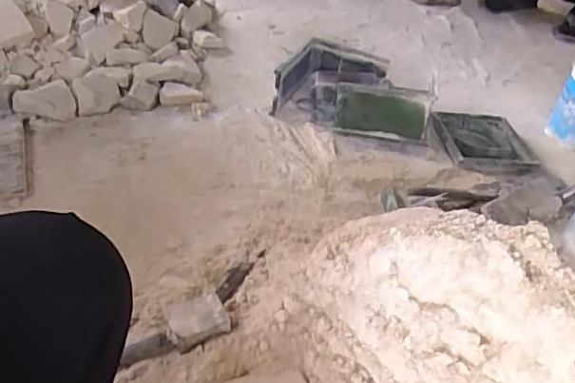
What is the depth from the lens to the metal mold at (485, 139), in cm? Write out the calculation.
Edge pixels: (431, 114), (540, 167)
Real span across the line of sight ≈ 28.0 cm
Apparent span = √((540 − 431)² + (167 − 114)²) = 121 px
Focal length ≈ 560 px
Depth = focal length × real span ÷ apparent span = 560 × 28.0 ÷ 121 = 129.6 cm
